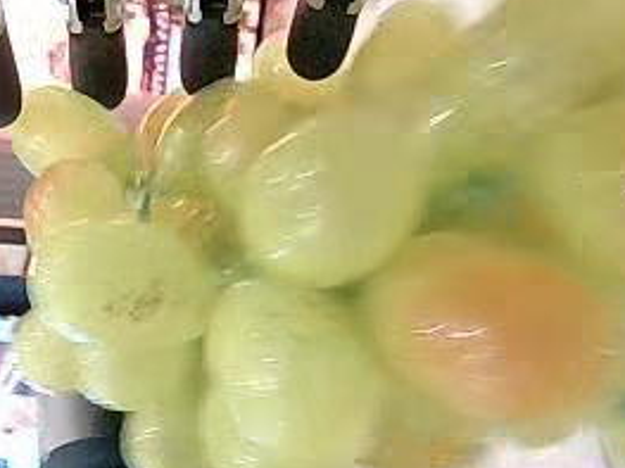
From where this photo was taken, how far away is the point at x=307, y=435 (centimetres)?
8.9 cm
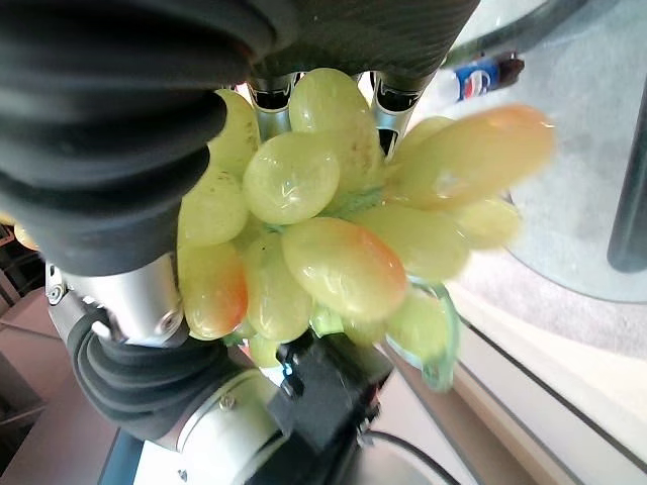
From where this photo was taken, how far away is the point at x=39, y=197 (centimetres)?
4.6 cm
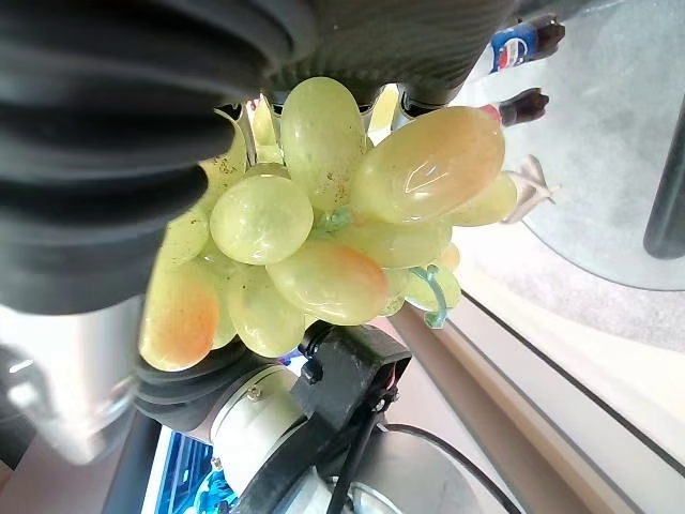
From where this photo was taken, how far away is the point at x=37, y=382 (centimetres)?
7.9 cm
